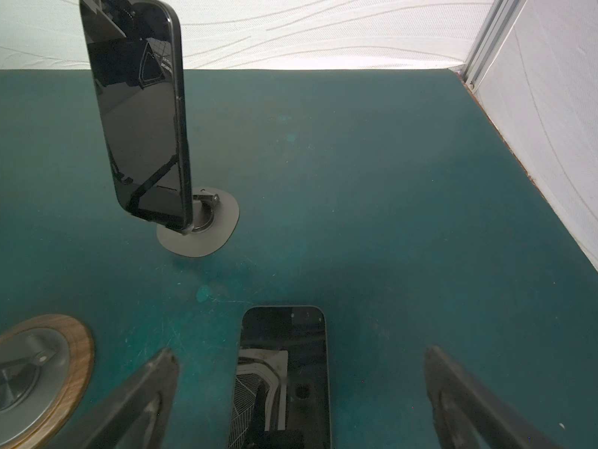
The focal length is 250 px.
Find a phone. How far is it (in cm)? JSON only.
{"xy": [132, 33], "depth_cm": 15.6}
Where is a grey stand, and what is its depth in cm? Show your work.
Pixel: (214, 203)
Endpoints: (172, 252), (233, 197)
Size in pixels = sqrt((233 - 172)^2 + (252 - 197)^2) = 82 px
Real size: about 8.4 cm
Depth = focal length * real size / size in pixels = 250 * 8.4 / 82 = 25.6 cm
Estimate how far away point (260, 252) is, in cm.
25.6
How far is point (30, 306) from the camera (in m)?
0.224
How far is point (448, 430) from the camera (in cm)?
8.0
